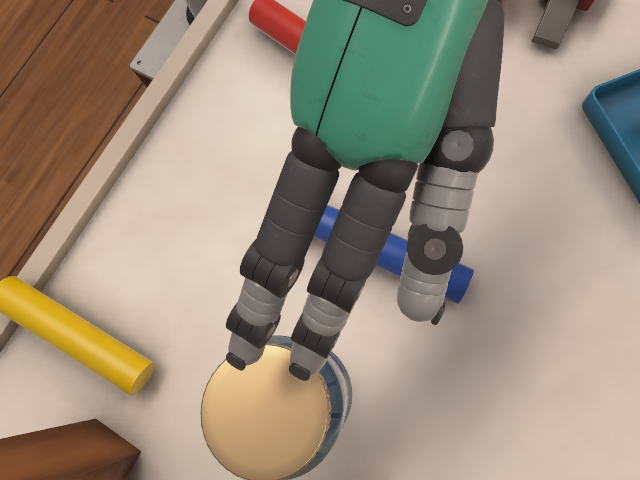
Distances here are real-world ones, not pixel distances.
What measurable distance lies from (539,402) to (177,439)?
338mm

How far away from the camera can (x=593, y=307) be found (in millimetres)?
433

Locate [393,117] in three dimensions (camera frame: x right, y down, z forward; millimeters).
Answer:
(26, -44, 168)

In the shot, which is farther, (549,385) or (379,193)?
(549,385)

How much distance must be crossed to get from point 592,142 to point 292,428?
408 mm

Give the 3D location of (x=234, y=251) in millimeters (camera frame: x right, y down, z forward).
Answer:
(-89, 12, 487)

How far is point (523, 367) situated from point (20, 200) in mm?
1513

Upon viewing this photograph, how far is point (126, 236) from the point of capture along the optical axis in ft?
1.658

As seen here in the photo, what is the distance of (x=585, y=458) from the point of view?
1.324ft

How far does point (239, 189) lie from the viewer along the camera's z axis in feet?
1.653

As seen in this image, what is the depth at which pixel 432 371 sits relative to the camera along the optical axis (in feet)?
1.429

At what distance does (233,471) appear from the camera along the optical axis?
28.3cm

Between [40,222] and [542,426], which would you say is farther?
[40,222]

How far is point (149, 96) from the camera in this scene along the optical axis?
1.734 feet

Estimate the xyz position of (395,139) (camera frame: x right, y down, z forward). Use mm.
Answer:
(28, -37, 171)

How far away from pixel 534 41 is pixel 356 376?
0.399 m

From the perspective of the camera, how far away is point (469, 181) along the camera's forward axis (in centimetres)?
18.8

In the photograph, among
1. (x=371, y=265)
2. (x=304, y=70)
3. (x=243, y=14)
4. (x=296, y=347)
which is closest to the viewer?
(x=304, y=70)

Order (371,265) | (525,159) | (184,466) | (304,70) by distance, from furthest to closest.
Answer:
(525,159) → (184,466) → (371,265) → (304,70)

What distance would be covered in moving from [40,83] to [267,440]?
5.433 ft

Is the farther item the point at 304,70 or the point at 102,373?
the point at 102,373

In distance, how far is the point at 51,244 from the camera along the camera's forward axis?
1.630 feet

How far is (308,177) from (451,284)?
27.1cm
